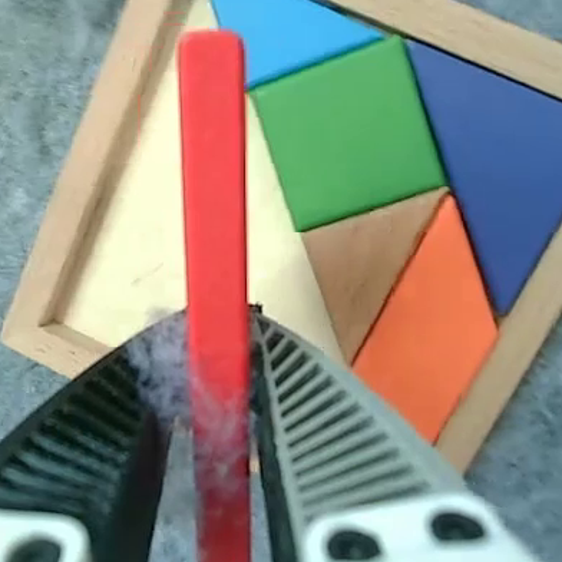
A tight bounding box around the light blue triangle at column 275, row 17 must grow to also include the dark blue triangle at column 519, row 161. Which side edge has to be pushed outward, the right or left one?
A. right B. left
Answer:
A
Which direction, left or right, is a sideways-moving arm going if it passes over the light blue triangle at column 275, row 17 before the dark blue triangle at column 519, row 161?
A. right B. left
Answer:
A
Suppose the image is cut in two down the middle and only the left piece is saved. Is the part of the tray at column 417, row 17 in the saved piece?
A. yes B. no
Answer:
B
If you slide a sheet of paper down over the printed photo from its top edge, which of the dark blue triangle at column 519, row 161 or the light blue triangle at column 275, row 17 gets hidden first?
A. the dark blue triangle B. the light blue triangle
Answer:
B
